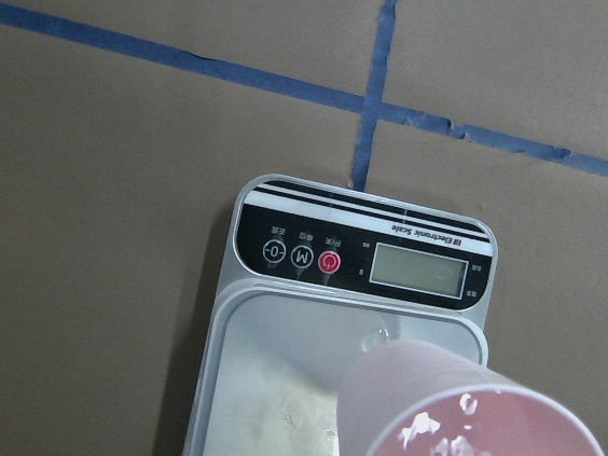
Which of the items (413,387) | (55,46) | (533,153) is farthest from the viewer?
(533,153)

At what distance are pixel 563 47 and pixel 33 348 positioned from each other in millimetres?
344

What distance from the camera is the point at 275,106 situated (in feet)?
0.89

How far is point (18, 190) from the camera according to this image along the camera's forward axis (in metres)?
0.25

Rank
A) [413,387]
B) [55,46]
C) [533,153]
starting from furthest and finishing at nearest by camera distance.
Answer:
[533,153]
[55,46]
[413,387]

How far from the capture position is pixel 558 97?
1.002ft

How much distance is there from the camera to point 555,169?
1.007 feet

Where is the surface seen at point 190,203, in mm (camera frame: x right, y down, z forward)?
(-60, -13, 264)

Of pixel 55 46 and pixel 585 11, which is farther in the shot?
pixel 585 11

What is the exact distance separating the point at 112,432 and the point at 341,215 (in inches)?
6.40

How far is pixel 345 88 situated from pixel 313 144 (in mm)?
37

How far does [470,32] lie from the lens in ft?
0.96

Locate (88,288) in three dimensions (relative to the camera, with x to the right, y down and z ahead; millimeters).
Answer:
(-109, 30, 255)

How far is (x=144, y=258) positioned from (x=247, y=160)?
0.07 meters

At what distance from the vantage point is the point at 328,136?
0.28 m

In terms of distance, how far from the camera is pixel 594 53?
1.014ft

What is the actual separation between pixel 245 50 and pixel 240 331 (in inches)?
5.76

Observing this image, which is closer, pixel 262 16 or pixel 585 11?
pixel 262 16

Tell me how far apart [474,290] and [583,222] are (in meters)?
0.10

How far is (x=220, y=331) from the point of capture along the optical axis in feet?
0.78

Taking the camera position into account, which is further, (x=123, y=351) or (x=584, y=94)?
(x=584, y=94)

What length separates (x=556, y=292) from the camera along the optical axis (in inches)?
12.25

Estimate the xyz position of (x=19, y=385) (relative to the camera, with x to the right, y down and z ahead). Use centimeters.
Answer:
(-14.1, 7.8, 25.1)
